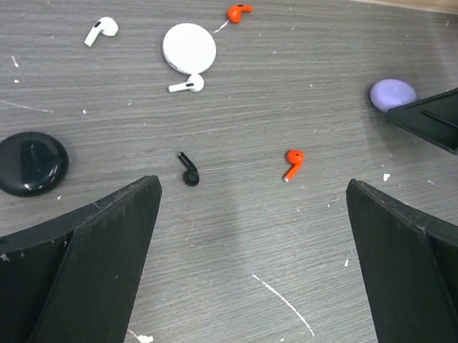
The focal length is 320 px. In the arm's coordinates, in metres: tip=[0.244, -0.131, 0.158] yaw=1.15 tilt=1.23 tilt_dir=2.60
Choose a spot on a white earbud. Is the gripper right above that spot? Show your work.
White earbud: at (106, 26)
Going straight down, the gripper lands at: (198, 216)
Offset right in the picture ~ -0.096 m
Offset up in the picture ~ 0.160 m
Picture right, in the arm's axes = (cos(yaw), sin(yaw)) = (cos(1.15), sin(1.15)) = (0.408, 0.913)
Picture up, in the arm's axes = (-sin(yaw), cos(yaw)) = (-0.913, 0.408)
Move = offset right * picture right + offset up * picture up = -0.096 * (0.408, 0.913) + 0.160 * (-0.913, 0.408) = (-0.185, -0.022) m
New position = tip + move = (0.244, -0.131) + (-0.185, -0.022) = (0.059, -0.153) m
Distance to move = sqrt((-0.185)**2 + (-0.022)**2) = 0.186 m
Lined up (within 0.02 m)? 0.186 >= 0.02, so no
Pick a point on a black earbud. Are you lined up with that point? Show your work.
Black earbud: at (190, 175)
Going straight down, the gripper lands at: (198, 216)
Offset right in the picture ~ -0.012 m
Offset up in the picture ~ 0.033 m
Picture right, in the arm's axes = (cos(yaw), sin(yaw)) = (cos(1.15), sin(1.15)) = (0.408, 0.913)
Picture up, in the arm's axes = (-sin(yaw), cos(yaw)) = (-0.913, 0.408)
Move = offset right * picture right + offset up * picture up = -0.012 * (0.408, 0.913) + 0.033 * (-0.913, 0.408) = (-0.035, 0.003) m
New position = tip + move = (0.244, -0.131) + (-0.035, 0.003) = (0.209, -0.128) m
Distance to move = sqrt((-0.035)**2 + 0.003**2) = 0.035 m
Lined up (within 0.02 m)? 0.035 >= 0.02, so no
